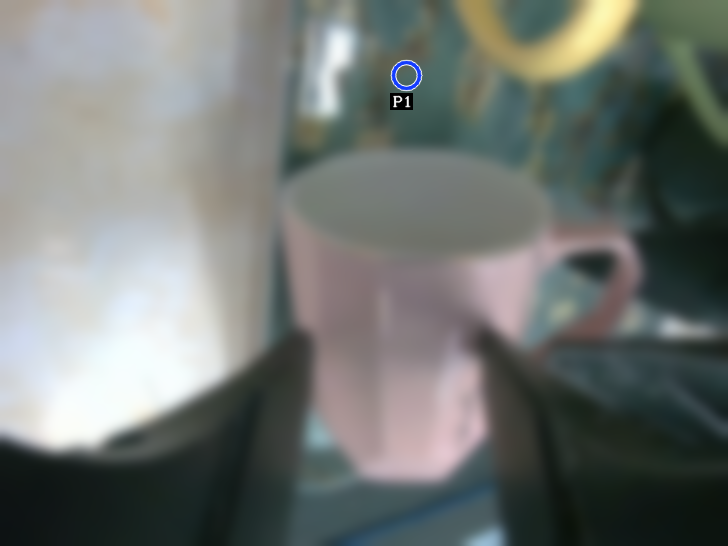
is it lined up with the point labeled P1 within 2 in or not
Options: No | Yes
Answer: Yes
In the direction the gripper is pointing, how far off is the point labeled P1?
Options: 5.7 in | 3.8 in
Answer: 3.8 in
